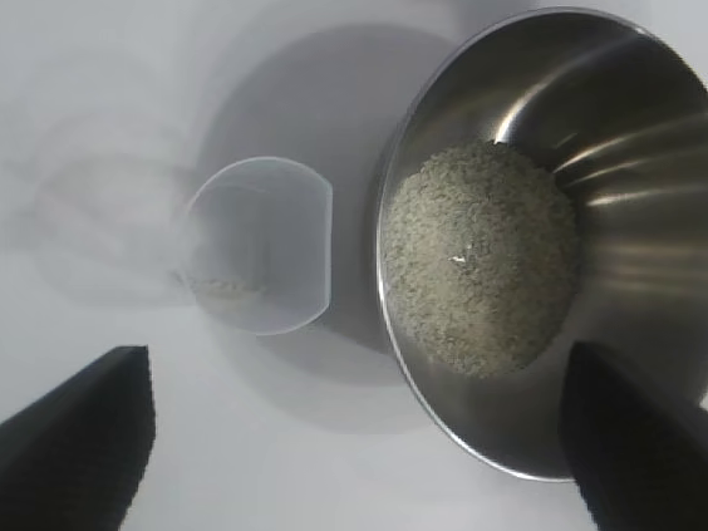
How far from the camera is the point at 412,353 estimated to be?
37.8 cm

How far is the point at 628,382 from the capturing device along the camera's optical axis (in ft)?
0.335

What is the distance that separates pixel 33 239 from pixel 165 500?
0.144 meters

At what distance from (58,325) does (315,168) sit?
15.1cm

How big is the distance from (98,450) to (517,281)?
0.338 metres

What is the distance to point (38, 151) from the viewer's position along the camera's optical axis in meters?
0.306

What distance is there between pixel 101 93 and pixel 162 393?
0.495 ft

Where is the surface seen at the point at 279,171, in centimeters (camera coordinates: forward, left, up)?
(35.0, 4.0, 5.1)

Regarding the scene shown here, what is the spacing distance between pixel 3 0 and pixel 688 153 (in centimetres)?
35.2

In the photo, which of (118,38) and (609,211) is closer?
(118,38)

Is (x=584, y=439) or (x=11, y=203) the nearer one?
(x=584, y=439)

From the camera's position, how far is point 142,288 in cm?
32.6

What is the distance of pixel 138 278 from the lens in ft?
1.065

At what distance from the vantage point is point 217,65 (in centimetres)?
33.5

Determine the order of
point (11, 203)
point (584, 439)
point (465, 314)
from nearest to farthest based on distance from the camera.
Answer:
point (584, 439) < point (11, 203) < point (465, 314)

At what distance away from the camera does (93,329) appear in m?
0.318

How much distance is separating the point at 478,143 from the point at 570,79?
65 millimetres

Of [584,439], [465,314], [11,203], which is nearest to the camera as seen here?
[584,439]

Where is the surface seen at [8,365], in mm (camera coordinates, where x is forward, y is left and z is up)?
(304, 158, -46)

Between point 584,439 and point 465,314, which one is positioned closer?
point 584,439

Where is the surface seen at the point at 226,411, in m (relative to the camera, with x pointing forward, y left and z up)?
(0.345, 0.066, -0.076)

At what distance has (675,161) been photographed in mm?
357

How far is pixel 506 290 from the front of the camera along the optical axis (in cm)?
40.6
